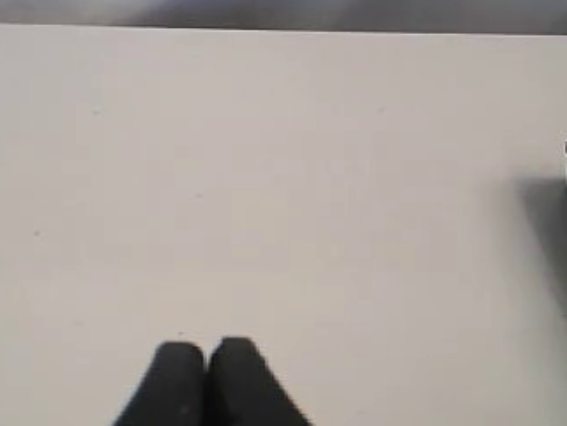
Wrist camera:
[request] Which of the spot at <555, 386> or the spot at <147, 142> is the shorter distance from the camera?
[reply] The spot at <555, 386>.
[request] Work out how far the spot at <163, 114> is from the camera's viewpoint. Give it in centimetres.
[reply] 56.3cm.
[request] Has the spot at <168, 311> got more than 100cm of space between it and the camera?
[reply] No.
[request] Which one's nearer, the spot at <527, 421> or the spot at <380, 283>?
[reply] The spot at <527, 421>.
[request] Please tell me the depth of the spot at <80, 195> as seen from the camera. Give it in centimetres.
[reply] 47.9cm.
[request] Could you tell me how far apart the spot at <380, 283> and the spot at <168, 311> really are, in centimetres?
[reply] 10.4cm.
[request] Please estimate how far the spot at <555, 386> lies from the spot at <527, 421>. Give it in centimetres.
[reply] 2.6cm.
